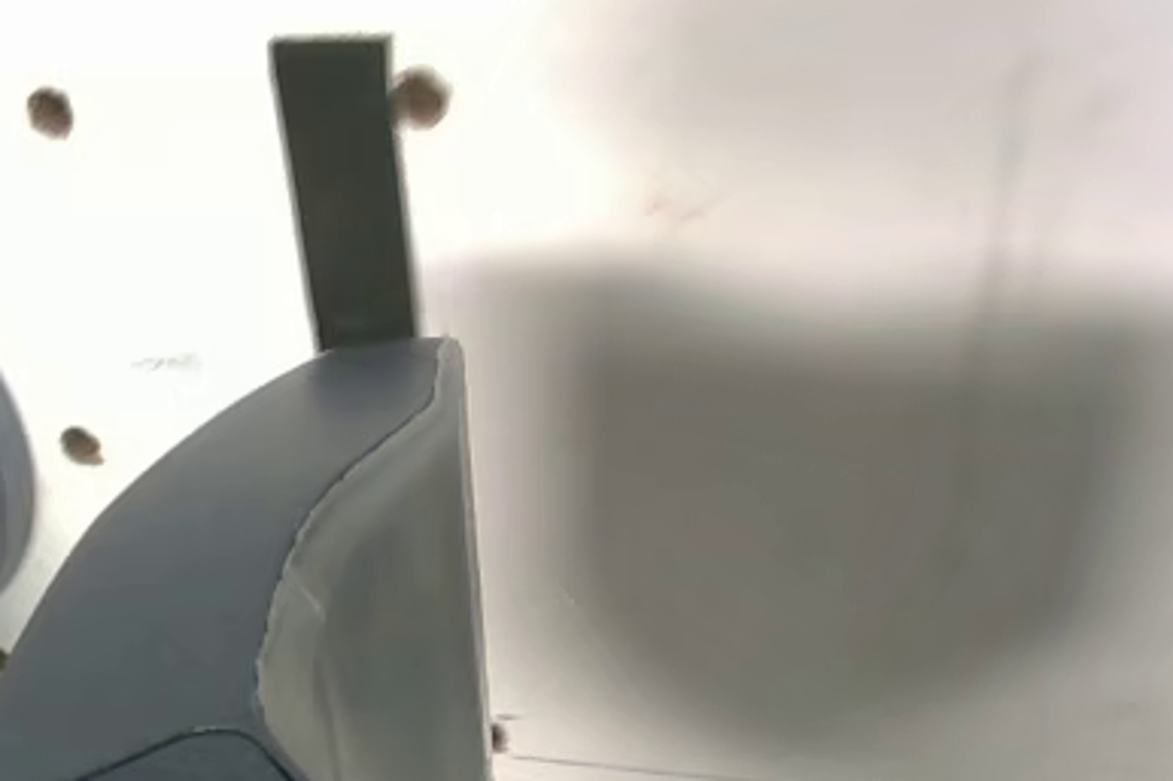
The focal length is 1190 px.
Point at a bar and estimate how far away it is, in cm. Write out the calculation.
Location: (344, 186)
Edge pixels: (292, 195), (401, 184)
Span in the image = √((401 − 292)² + (195 − 184)²) = 110 px
Physical span ≈ 1.9 cm
Depth = focal length × physical span / span in the image = 1190 × 1.9 / 110 = 20.6 cm
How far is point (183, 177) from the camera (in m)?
0.200
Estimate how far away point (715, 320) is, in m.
0.194
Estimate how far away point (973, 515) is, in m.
0.203
